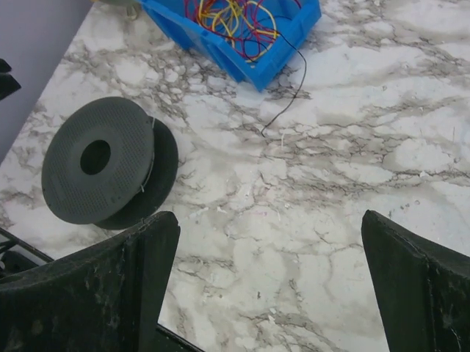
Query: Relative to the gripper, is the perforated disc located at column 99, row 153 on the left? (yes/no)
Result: yes
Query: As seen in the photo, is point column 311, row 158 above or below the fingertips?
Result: above
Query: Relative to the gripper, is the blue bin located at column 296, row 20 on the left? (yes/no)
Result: no
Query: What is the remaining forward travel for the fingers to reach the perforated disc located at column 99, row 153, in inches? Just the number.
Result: 10.1
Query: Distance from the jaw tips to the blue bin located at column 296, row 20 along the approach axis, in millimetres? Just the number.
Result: 381
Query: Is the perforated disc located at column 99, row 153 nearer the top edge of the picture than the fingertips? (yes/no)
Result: yes
